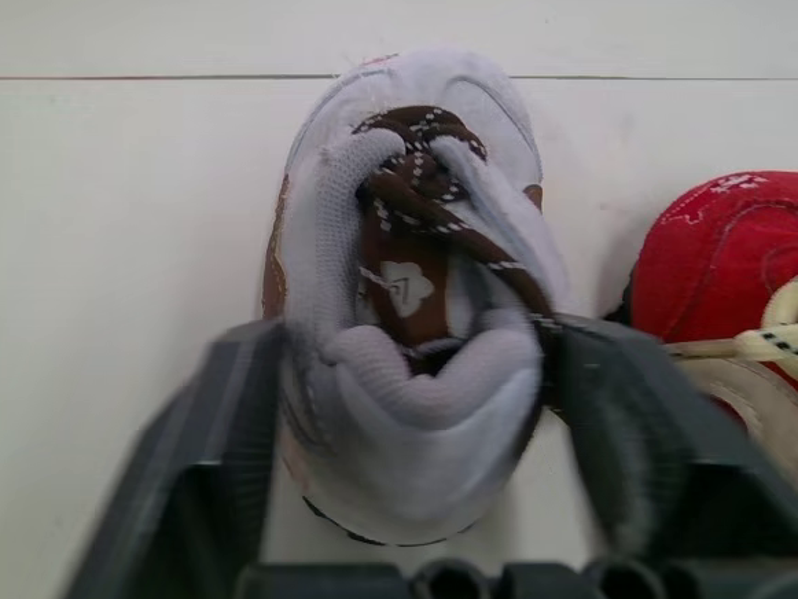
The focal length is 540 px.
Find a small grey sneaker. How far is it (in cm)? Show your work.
Pixel: (415, 279)
Endpoints: (281, 315), (565, 278)
Apparent size = √((565 − 281)² + (315 − 278)²) = 286 px
Real size ≈ 5.4 cm
Distance = focal length × real size / apparent size = 540 × 5.4 / 286 = 10.2 cm
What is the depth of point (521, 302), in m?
0.09
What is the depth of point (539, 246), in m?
0.10
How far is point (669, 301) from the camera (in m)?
0.13
